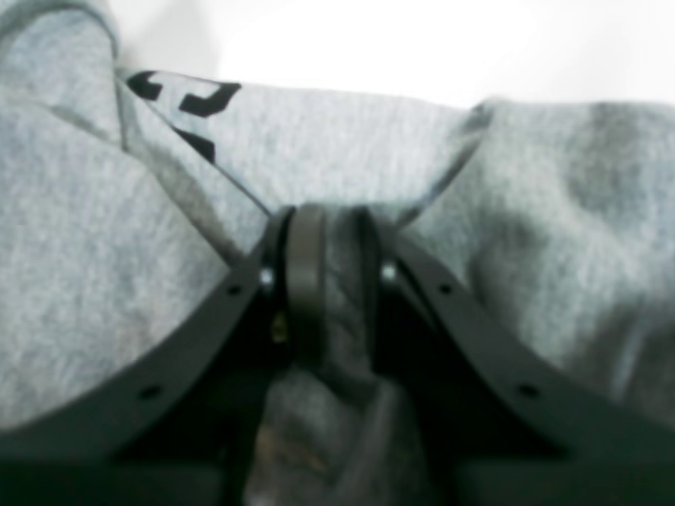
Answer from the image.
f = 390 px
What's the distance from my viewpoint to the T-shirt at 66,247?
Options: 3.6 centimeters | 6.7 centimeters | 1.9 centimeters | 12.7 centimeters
12.7 centimeters
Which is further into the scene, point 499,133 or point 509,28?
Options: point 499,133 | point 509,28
point 509,28
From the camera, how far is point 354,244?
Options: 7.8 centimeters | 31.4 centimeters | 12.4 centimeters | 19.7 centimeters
12.4 centimeters
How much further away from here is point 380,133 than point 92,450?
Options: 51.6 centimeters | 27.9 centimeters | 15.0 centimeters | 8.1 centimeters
8.1 centimeters
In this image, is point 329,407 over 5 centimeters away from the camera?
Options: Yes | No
Yes
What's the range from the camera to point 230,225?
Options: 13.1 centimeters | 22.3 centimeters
13.1 centimeters
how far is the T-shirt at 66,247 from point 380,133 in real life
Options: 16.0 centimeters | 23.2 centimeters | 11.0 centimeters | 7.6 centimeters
11.0 centimeters
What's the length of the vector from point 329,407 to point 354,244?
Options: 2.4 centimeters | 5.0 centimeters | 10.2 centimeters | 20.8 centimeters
5.0 centimeters
